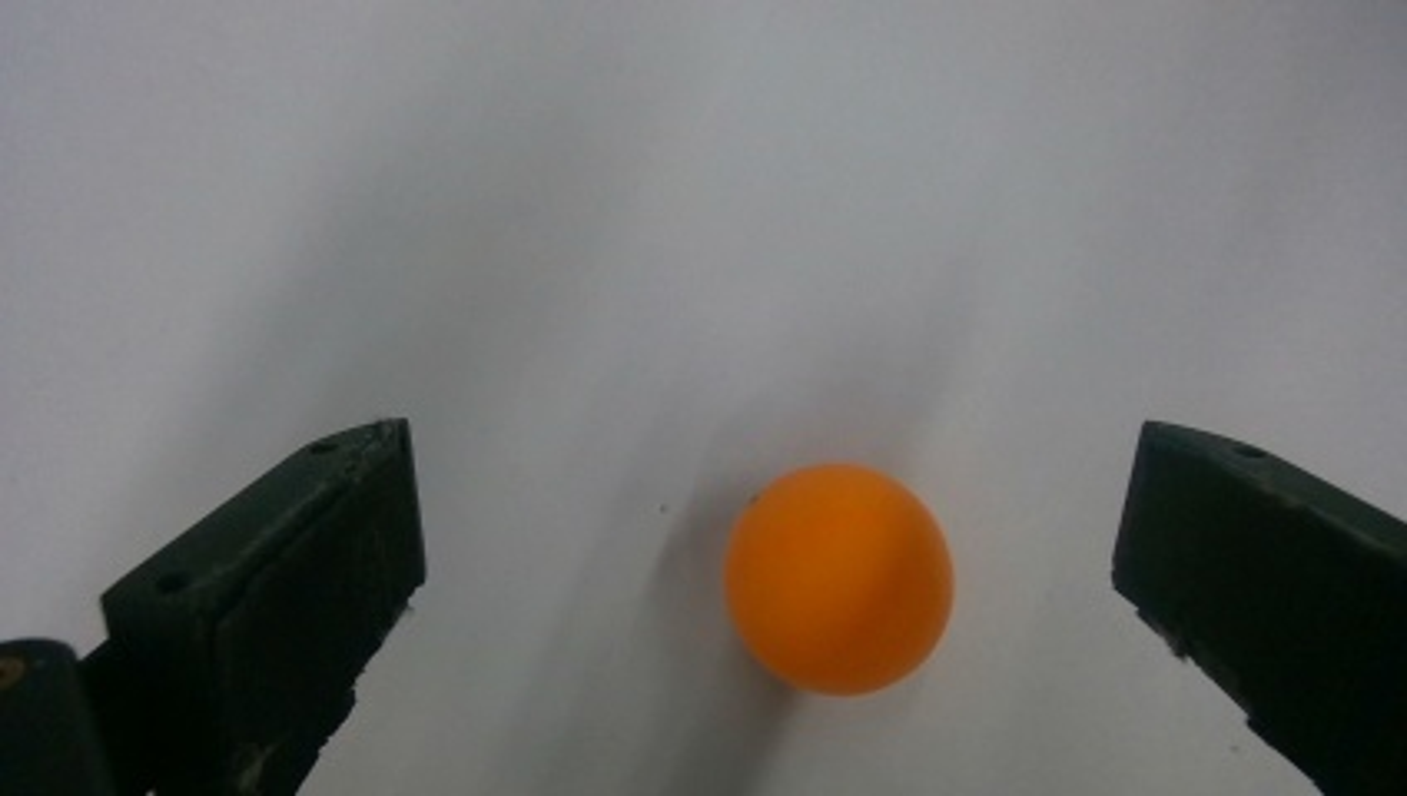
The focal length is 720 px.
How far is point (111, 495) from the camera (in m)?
0.161
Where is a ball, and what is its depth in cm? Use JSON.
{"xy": [837, 578], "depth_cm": 11.6}
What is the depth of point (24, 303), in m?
0.168
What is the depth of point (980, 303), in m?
0.161
